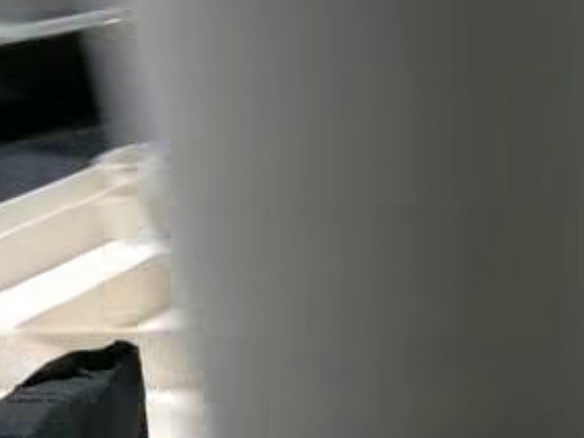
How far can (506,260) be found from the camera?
71 millimetres

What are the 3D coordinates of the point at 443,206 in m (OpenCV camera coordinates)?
(0.013, -0.001, 0.069)

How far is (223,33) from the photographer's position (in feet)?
0.225

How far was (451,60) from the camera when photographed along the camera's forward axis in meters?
0.065

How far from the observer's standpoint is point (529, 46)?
0.066 meters

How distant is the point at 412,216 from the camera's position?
0.226ft

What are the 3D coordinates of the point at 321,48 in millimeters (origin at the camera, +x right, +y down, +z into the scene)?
(2, -13, 66)

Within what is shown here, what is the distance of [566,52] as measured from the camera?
0.220 ft

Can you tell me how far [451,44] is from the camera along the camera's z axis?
0.065 metres

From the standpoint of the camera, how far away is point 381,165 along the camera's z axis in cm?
6.8

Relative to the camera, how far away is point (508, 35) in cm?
6.5

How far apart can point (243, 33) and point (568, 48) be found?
0.026m

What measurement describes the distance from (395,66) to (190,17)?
18mm

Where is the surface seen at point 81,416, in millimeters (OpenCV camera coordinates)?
(-22, 20, 85)

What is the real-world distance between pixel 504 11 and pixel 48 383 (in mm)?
63
